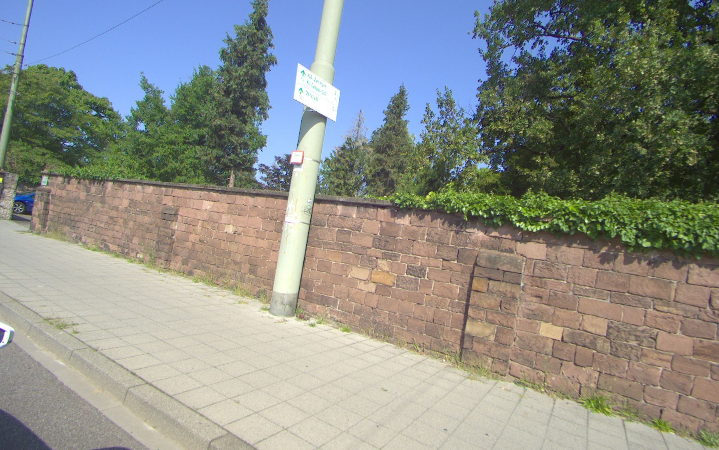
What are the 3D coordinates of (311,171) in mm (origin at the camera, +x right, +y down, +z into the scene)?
(-784, -962, 5856)

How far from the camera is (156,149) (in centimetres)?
3383

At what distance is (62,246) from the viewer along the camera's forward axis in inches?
402

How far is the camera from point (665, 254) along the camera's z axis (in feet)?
12.4

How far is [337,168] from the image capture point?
27.3 m

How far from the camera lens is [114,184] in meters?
10.1

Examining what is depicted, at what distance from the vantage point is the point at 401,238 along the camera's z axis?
5.37m

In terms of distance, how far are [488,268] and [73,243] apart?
12.1m

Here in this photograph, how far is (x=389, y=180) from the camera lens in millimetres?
29710

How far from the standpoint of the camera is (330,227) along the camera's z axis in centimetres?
607

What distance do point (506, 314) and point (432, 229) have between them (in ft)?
4.67

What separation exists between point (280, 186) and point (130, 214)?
5230 cm

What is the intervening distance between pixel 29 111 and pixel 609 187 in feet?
138

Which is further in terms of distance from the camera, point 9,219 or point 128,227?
point 9,219

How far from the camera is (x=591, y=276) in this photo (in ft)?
13.5

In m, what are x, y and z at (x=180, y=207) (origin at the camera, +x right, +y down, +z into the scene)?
(-4.12, -0.59, 8.40)

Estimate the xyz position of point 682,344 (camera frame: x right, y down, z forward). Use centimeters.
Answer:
(317, 104, 364)

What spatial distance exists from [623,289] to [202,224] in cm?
742

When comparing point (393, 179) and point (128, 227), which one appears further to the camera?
point (393, 179)

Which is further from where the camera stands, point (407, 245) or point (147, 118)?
point (147, 118)

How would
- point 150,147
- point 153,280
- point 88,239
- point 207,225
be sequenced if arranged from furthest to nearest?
point 150,147
point 88,239
point 207,225
point 153,280

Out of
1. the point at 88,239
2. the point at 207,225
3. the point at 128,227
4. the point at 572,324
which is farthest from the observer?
the point at 88,239

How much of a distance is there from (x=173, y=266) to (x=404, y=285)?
574 centimetres
